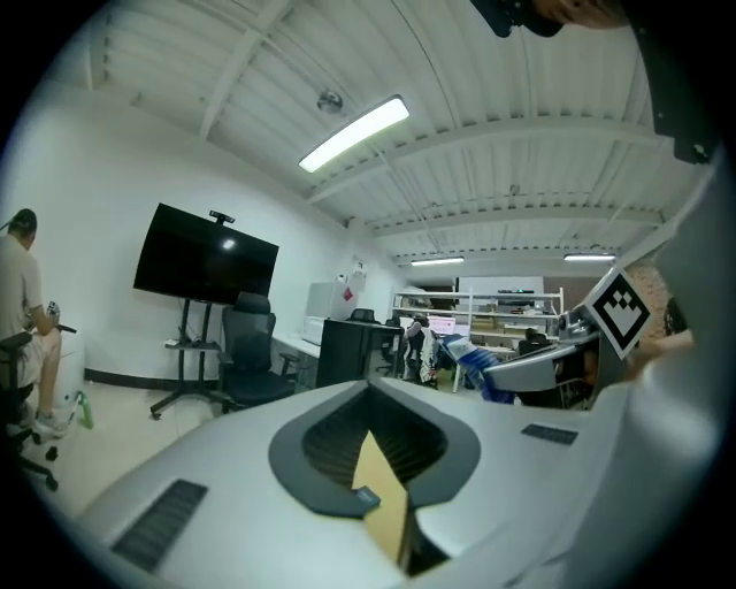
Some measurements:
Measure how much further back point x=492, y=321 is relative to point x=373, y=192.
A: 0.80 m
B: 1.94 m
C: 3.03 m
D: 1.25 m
D
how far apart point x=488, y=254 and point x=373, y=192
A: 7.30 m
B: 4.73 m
B
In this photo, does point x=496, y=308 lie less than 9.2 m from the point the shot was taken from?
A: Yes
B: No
A
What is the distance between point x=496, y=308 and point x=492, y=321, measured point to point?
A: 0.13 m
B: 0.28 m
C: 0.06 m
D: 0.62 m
D
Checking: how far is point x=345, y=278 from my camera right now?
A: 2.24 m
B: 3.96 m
B
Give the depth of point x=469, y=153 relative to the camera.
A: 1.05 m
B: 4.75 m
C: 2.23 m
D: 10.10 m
C
